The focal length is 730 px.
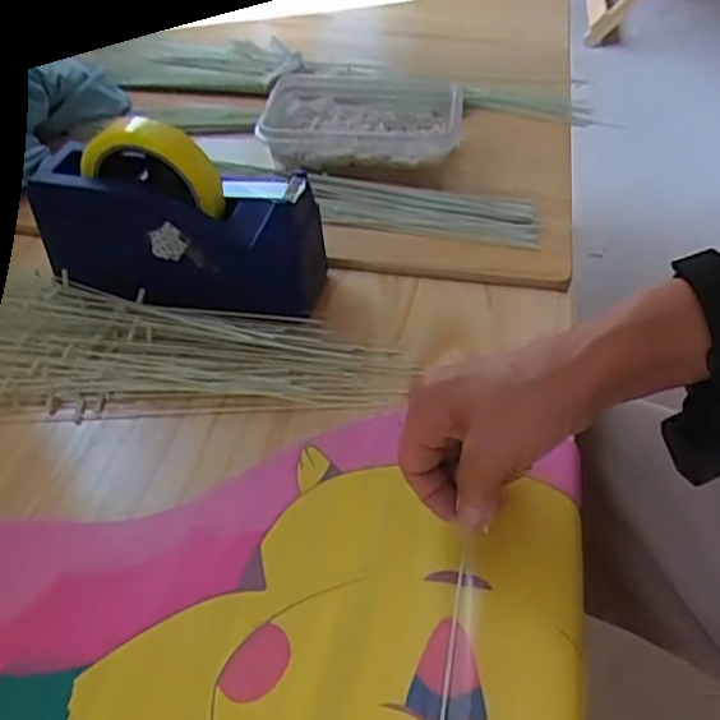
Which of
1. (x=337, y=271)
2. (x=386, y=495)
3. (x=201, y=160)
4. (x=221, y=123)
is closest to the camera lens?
(x=386, y=495)

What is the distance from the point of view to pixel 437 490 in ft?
1.290

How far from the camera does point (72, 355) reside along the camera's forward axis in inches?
19.82

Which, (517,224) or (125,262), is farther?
(517,224)

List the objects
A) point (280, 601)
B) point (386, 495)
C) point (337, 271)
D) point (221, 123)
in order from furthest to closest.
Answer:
point (221, 123) → point (337, 271) → point (386, 495) → point (280, 601)

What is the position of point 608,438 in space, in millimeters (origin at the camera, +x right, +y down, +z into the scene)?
(161, 51, 470)

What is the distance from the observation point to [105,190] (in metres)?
0.500

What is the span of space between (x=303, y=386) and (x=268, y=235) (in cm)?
10.5

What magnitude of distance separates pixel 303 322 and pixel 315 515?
14.4 cm

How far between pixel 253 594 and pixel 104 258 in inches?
10.68

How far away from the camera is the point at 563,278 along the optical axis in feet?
1.827

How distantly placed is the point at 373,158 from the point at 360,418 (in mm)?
266

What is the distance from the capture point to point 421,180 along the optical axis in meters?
0.647

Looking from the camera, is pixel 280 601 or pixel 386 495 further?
pixel 386 495

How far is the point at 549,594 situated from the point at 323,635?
0.121m

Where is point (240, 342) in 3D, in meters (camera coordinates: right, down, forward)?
(-0.082, -0.012, 0.501)

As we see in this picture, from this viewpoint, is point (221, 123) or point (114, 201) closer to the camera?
point (114, 201)

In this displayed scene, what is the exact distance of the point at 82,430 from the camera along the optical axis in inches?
18.91

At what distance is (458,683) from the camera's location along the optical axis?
13.86 inches

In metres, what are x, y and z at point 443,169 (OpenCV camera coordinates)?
(0.075, -0.171, 0.650)

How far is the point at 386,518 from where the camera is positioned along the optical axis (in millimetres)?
423

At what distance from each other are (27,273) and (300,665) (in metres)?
0.379

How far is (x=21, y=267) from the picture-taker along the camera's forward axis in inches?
22.66
